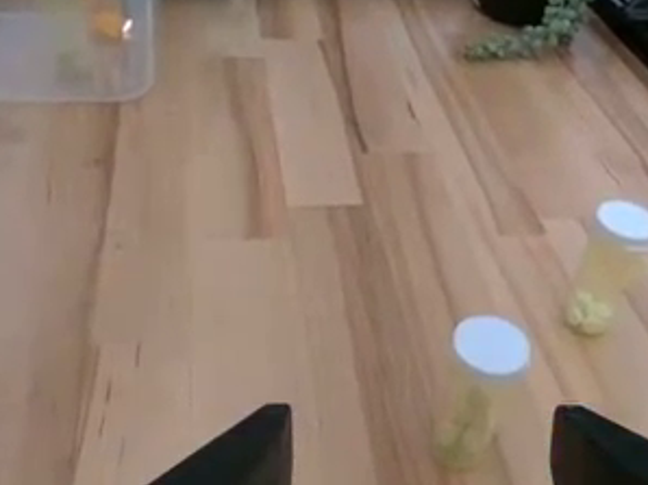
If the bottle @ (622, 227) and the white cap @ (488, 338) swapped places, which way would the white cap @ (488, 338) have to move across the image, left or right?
Right
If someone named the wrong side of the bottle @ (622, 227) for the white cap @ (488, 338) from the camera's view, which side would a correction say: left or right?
Left
